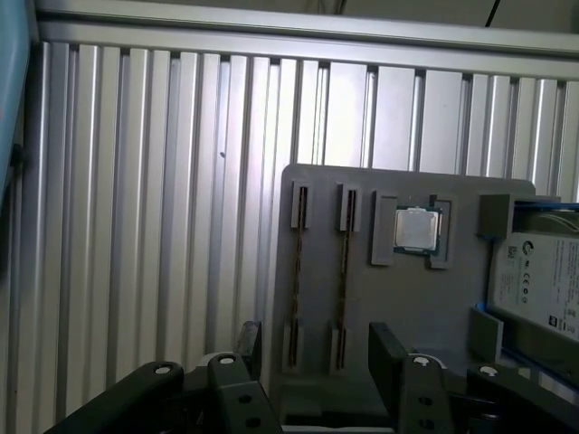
**Question:** Tell me how far into the scene the surface at column 4, row 276 sits, measured from the camera.
1. 28 centimeters
2. 49 centimeters
**Answer:** 1

**Question:** I'd like the distance from the camera to the surface at column 320, row 383.
1. 29 centimeters
2. 6 centimeters
3. 13 centimeters
**Answer:** 1

**Question:** Work out how far the surface at column 400, row 203 is from the camera's viewpoint.
1. 46 centimeters
2. 28 centimeters
**Answer:** 2

**Question:** Would the surface at column 433, row 209 be more than 60 centimeters from the camera in this shot?
1. Yes
2. No
**Answer:** 2

**Question:** What distance separates the surface at column 400, row 203 from the surface at column 4, row 276?
1. 119 centimeters
2. 32 centimeters
3. 62 centimeters
4. 17 centimeters
**Answer:** 2

